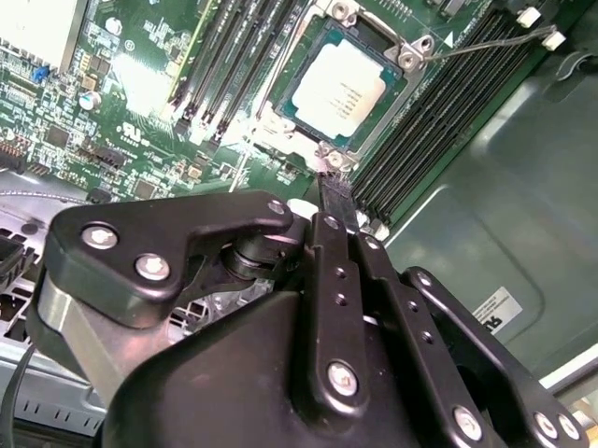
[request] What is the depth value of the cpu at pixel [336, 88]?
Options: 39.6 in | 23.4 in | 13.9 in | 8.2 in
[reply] 8.2 in
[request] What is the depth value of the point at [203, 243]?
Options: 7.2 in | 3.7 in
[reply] 3.7 in
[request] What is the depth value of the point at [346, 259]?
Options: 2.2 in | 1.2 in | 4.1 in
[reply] 4.1 in
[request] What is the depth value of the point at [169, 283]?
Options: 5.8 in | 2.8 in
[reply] 2.8 in
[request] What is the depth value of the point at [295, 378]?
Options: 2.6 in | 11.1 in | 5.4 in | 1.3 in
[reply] 2.6 in
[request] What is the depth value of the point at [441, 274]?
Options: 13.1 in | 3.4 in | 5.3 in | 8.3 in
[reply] 8.3 in
